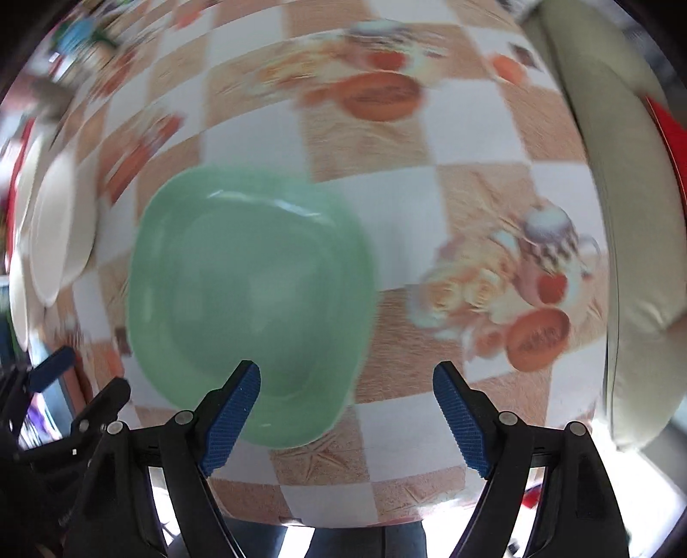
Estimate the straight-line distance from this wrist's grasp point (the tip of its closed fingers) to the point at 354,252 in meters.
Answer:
0.07

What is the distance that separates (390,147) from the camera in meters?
0.16

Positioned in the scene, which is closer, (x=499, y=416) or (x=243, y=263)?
(x=499, y=416)

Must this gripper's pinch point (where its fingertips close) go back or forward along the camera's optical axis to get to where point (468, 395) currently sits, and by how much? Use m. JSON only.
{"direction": "back", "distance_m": 0.049}

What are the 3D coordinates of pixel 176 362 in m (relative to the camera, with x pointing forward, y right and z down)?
(0.178, -0.132, 0.056)

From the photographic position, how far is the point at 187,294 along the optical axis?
0.17m

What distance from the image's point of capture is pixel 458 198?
16.2 centimetres

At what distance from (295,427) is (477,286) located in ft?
0.53

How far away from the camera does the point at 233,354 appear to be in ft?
0.57

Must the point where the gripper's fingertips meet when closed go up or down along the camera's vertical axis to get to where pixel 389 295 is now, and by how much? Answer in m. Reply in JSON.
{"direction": "up", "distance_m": 0.034}

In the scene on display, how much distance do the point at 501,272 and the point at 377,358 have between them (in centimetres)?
10.8

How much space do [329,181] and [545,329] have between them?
0.658 ft

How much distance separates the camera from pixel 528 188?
159 millimetres

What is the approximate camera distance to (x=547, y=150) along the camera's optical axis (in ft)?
0.51

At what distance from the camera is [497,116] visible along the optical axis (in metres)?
0.15

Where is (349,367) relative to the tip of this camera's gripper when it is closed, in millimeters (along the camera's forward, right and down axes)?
(41, 4, 13)

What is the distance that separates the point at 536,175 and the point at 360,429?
9.50 inches

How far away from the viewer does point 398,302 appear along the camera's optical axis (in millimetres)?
169

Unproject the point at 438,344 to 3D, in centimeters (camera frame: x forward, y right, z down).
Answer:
(16.8, 6.4, 3.5)

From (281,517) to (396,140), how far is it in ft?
1.09

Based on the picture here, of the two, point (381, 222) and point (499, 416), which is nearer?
point (499, 416)

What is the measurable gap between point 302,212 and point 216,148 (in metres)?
0.09

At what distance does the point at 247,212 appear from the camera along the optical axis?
0.17m

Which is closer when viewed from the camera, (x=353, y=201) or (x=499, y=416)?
(x=499, y=416)

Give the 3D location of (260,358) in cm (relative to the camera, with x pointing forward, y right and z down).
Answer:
(17.4, -5.6, 4.6)
